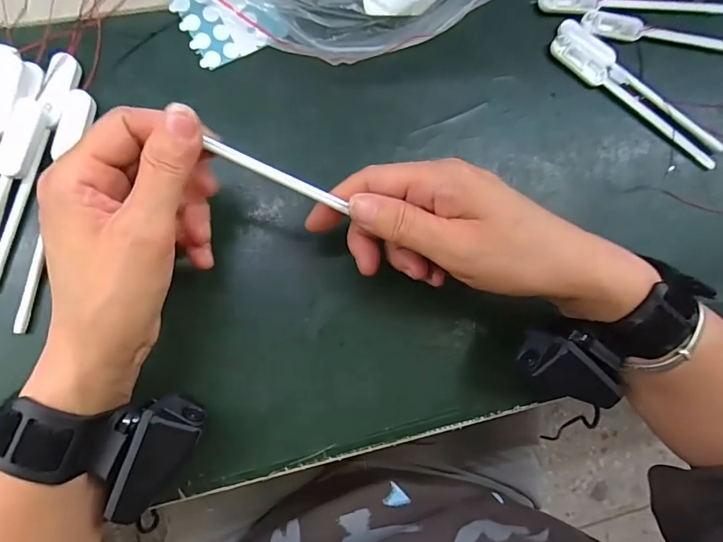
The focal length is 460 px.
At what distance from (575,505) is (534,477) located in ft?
2.315

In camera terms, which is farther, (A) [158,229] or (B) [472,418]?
(B) [472,418]

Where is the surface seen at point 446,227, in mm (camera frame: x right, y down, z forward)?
(41, -20, 223)

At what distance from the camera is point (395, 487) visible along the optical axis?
0.359 metres

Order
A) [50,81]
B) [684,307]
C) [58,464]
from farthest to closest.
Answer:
1. [50,81]
2. [684,307]
3. [58,464]

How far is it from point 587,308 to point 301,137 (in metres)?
0.200

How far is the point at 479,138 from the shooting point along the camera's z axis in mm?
320

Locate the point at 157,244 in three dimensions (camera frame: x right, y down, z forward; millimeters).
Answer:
(-91, -11, 204)

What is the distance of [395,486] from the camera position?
35.9cm

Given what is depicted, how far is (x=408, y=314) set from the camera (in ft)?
0.969

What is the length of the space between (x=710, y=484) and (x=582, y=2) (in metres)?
0.328

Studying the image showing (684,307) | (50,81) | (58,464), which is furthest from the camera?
(50,81)

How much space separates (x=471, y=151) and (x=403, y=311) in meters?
0.119

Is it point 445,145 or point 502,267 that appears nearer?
point 502,267

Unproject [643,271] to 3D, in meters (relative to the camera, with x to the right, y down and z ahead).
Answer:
(0.141, 0.001, 0.232)

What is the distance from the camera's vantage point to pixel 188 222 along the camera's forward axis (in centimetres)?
24.3

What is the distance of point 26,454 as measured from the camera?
7.65 inches

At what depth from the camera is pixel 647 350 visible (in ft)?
0.811

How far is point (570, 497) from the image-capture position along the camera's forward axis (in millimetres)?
1023

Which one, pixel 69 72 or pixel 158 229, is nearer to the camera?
pixel 158 229

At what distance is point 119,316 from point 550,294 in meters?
0.202

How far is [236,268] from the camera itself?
29.0 cm

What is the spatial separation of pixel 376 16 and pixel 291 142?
0.316ft
